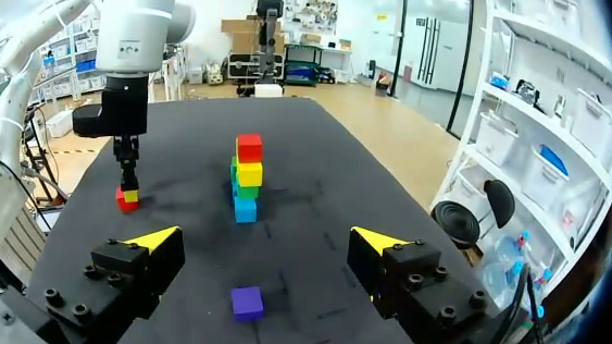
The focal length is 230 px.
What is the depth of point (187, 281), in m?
0.235
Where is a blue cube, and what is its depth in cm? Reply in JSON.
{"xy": [244, 206], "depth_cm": 32.3}
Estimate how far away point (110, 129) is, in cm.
24.0
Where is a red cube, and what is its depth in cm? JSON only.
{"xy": [249, 144], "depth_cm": 30.1}
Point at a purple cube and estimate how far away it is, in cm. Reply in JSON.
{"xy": [247, 299], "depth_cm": 19.8}
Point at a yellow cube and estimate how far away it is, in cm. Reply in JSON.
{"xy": [249, 173], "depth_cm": 30.8}
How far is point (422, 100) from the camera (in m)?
3.368
